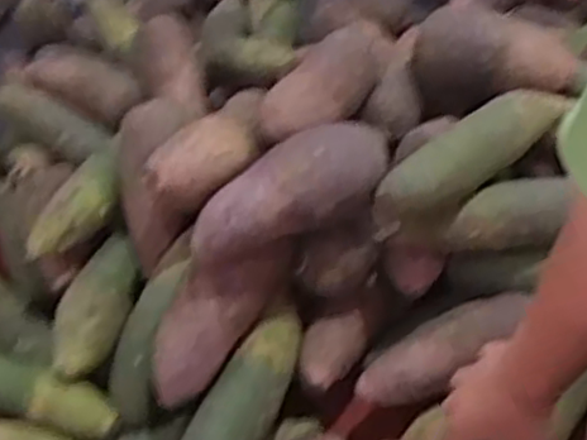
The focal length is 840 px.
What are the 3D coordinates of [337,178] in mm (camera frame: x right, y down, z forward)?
(36, -33, 674)

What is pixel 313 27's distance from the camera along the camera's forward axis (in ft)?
3.802

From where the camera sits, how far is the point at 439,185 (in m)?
0.693

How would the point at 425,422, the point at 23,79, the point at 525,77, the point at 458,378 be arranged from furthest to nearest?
the point at 23,79 → the point at 525,77 → the point at 425,422 → the point at 458,378

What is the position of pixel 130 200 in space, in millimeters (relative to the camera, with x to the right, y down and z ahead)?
(-150, -17, 791)

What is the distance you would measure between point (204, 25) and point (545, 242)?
61.8 centimetres

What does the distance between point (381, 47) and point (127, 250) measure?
447 mm

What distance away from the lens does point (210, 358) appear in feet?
2.251

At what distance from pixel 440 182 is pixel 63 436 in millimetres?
373

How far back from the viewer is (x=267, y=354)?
690 millimetres

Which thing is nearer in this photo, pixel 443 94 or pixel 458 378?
pixel 458 378

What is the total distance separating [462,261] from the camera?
74.9 centimetres

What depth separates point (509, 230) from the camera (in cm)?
70.8

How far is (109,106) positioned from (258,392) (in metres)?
0.399

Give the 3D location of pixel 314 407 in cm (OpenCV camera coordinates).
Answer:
(1.9, 16.9, 74.1)

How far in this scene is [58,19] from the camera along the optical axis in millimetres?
1179

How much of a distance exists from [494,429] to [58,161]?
570mm

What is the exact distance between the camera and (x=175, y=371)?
67.7cm

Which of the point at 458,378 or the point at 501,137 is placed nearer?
the point at 458,378

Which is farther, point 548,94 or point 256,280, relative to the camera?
point 548,94

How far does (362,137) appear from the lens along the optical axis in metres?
0.711

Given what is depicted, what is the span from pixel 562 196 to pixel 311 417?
29.5 cm

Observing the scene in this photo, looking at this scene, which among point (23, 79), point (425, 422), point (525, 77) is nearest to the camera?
point (425, 422)
